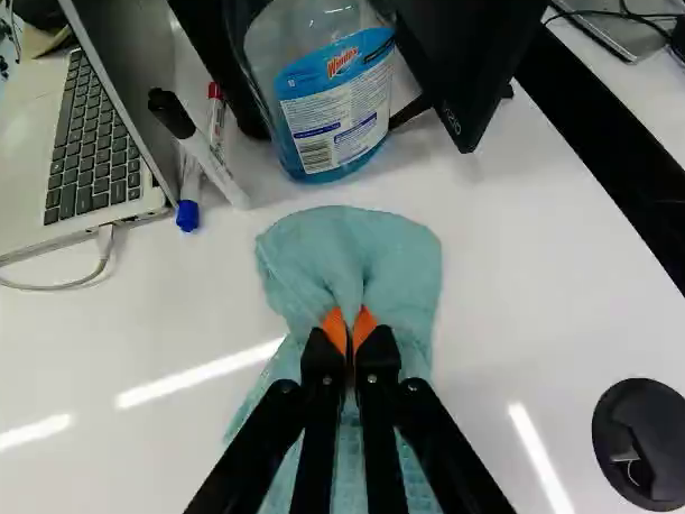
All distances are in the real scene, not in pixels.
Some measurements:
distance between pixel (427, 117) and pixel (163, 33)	33.0 cm
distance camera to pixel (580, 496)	16.5 cm
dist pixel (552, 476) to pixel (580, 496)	2.2 cm
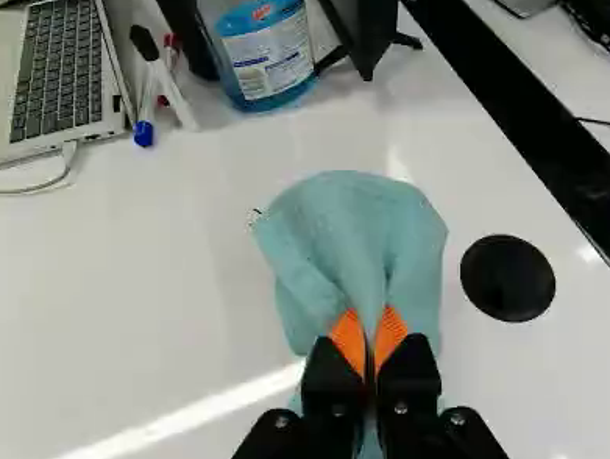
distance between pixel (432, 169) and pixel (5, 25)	63.0 cm
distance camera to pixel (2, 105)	52.3 cm
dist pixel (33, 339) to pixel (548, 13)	72.9 cm
